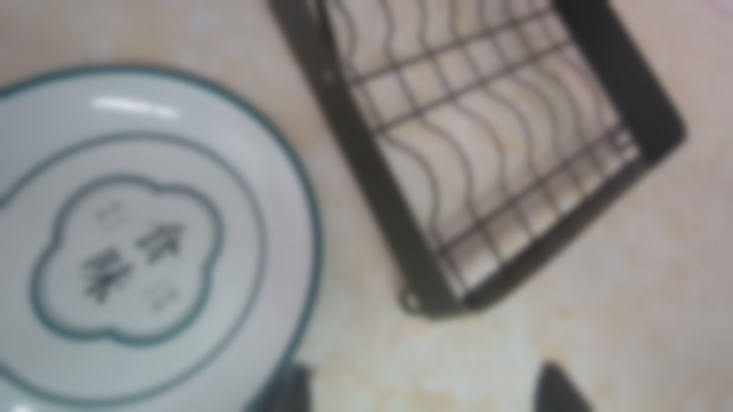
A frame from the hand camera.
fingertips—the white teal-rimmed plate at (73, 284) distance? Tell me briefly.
0.216 meters away.
